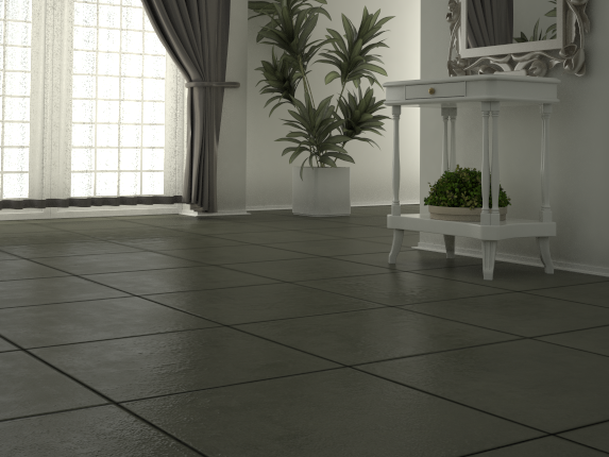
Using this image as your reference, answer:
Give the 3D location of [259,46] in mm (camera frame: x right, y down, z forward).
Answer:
(-353, -1435, 7305)

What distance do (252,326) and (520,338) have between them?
0.75 m

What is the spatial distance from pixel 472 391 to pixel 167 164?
471cm

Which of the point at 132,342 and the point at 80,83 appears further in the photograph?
the point at 80,83

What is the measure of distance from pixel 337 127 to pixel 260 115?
95 cm

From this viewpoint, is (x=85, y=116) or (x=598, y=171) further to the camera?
(x=85, y=116)

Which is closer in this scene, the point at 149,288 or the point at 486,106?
the point at 149,288

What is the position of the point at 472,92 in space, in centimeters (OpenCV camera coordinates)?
(67, -54, 370)

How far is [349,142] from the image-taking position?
787 centimetres

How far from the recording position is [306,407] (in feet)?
6.33

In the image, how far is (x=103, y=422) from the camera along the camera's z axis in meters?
1.82

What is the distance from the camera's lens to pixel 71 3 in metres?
6.01

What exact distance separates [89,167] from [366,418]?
15.2ft

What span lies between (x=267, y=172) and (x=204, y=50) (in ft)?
4.49

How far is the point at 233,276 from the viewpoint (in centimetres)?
374

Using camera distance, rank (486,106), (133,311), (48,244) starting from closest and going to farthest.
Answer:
(133,311), (486,106), (48,244)

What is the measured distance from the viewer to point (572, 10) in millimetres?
3840

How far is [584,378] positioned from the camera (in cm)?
218

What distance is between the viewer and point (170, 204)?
22.8 feet

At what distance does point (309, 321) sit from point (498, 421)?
105 cm

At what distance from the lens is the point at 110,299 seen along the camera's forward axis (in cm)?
320

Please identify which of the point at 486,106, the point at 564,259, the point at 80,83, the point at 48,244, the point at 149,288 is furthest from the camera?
the point at 80,83

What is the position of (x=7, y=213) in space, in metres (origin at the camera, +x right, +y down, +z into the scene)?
(-1.97, -0.10, 6.26)
